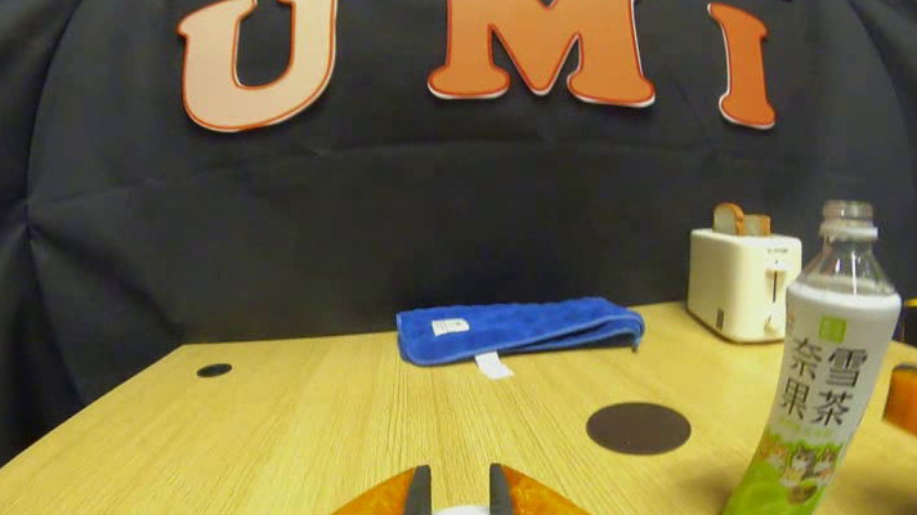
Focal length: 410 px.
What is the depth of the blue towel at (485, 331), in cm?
58.2
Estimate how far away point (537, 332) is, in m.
0.555
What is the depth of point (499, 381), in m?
0.476
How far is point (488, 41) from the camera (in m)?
0.504
